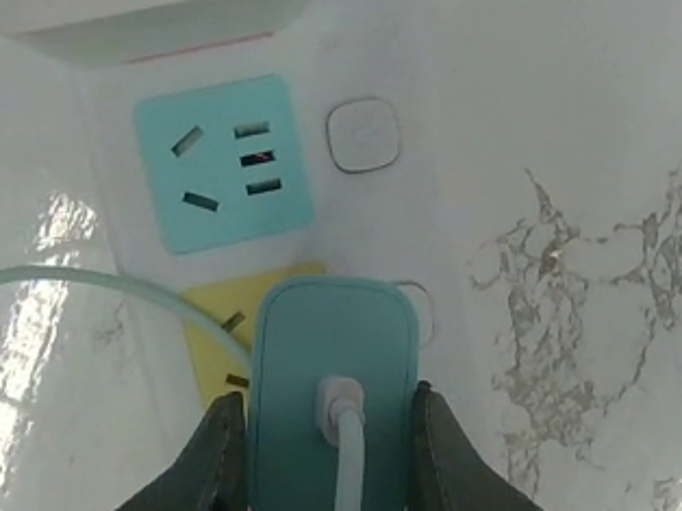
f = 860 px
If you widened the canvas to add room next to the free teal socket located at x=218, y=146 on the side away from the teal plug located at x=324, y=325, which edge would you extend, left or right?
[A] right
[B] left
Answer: B
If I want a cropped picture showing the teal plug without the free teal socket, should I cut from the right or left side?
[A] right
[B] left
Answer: B
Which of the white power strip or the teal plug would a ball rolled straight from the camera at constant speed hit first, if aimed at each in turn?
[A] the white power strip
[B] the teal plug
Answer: B
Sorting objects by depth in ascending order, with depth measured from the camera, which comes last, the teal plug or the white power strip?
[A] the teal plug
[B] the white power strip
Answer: B
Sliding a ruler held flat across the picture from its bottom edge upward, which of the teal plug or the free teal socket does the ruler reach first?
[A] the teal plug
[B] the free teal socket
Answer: A
